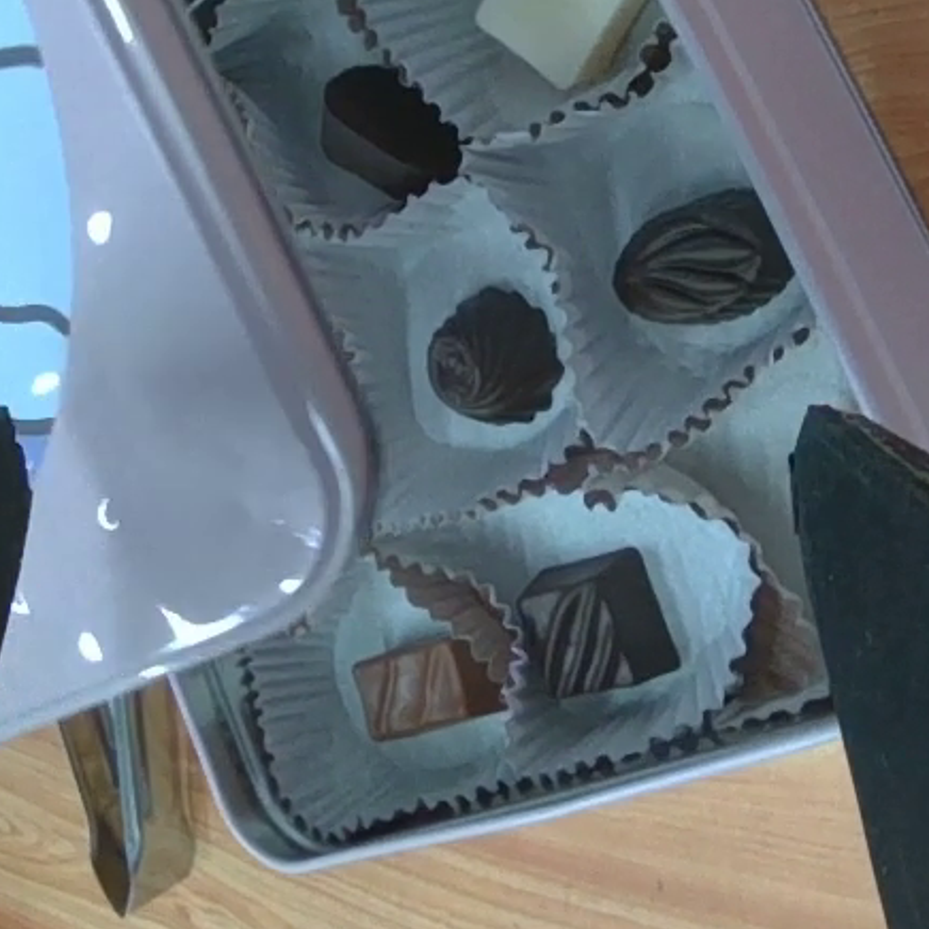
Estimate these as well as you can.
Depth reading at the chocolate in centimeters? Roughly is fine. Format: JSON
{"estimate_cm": 28}
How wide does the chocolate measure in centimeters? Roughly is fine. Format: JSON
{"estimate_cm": 3}
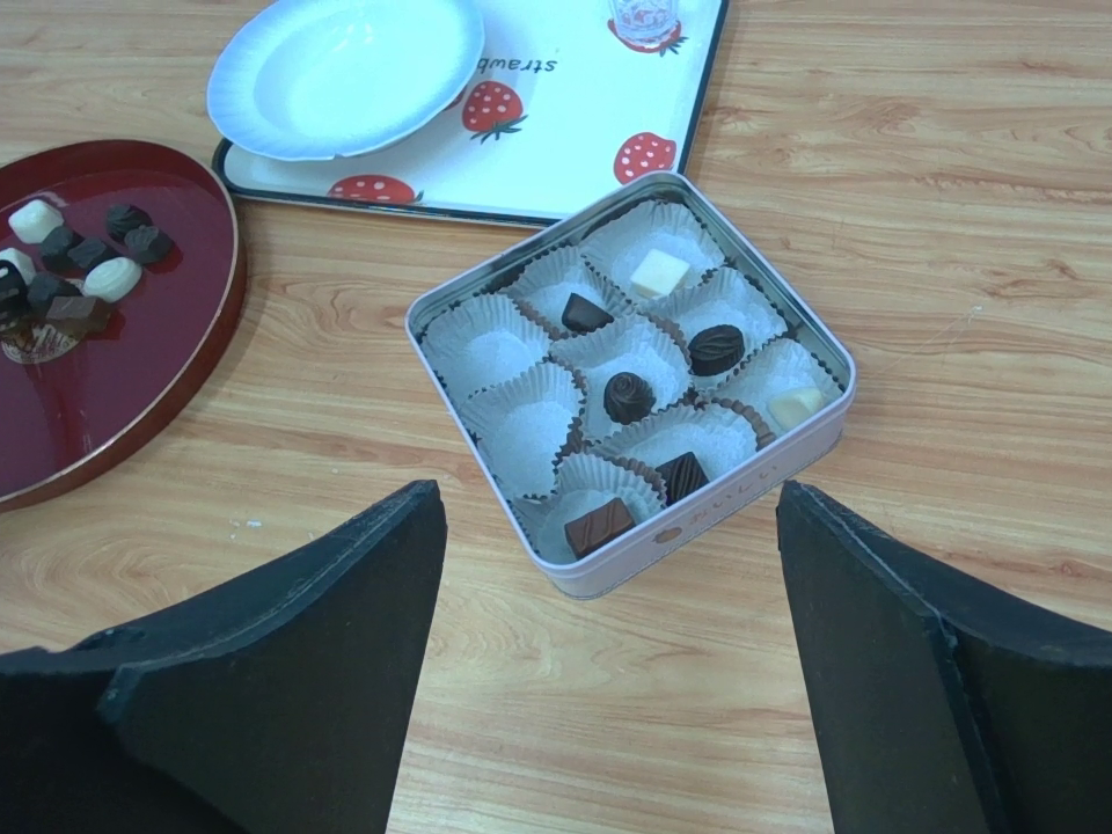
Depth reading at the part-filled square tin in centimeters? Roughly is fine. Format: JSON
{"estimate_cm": 36}
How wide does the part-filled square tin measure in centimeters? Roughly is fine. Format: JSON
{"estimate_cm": 19}
